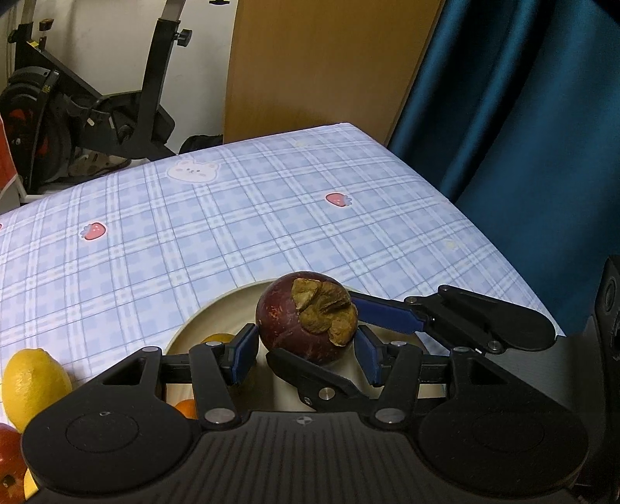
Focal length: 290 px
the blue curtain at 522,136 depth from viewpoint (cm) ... 29.4
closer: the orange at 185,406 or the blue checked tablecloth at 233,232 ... orange
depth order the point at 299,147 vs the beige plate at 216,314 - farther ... point at 299,147
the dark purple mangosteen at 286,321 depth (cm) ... 13.4
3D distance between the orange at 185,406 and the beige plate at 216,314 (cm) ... 6.7
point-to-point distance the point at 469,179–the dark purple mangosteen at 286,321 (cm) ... 45.3
